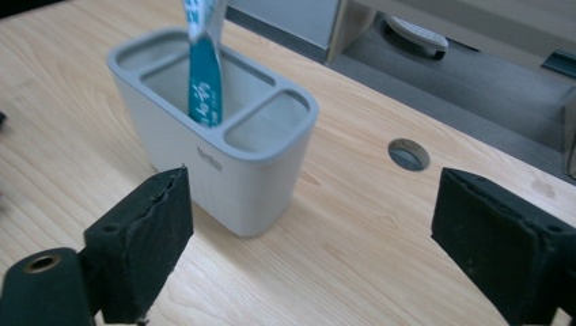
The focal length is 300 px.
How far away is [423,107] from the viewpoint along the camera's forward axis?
137.7 centimetres

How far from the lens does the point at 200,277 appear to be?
0.747 ft

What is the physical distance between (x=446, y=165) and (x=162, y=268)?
1.117ft

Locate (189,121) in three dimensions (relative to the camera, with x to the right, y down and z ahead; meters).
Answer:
(-0.059, -0.025, 0.177)

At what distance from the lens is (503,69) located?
5.530ft

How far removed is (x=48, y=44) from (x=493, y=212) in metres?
0.508

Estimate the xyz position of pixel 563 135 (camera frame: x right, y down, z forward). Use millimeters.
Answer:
(1291, -129, 1374)

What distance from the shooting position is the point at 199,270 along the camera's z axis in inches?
9.07

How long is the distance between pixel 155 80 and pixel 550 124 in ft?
5.998

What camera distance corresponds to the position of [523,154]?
126.2cm

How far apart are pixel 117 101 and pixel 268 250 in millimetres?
245

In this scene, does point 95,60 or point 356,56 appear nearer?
point 95,60

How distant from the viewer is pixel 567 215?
0.314 metres

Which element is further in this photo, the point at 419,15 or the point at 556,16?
the point at 419,15

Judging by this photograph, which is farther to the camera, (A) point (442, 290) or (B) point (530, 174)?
(B) point (530, 174)

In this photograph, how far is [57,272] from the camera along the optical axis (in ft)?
0.177

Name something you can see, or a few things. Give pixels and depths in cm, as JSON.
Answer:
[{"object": "teal-and-white tube", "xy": [205, 75], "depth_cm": 20.5}]

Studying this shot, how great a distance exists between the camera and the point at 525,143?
1.305 meters
